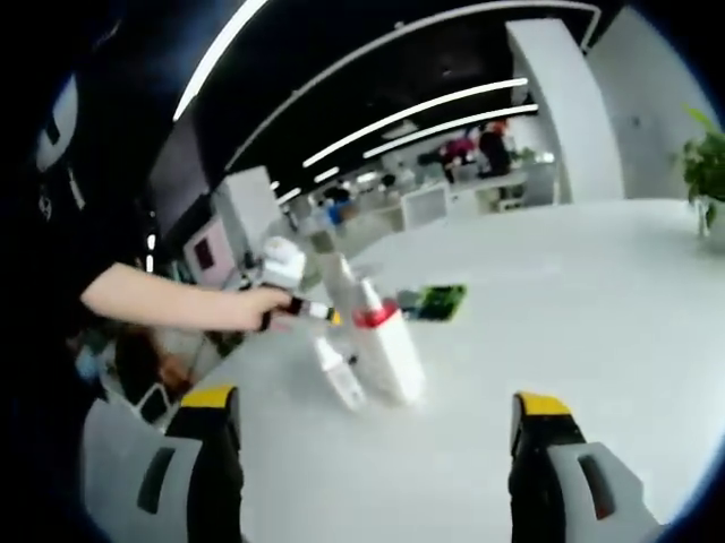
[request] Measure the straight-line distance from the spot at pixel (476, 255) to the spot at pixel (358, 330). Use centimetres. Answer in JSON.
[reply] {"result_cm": 46.9}
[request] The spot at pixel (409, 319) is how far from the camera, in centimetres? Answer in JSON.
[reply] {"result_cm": 43.1}
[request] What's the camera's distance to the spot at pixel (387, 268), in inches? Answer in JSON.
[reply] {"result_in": 29.1}
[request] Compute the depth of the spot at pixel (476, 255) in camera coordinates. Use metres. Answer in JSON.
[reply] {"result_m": 0.590}
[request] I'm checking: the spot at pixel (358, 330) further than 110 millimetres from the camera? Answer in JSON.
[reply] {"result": true}
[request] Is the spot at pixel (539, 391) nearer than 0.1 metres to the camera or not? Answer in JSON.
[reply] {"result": false}
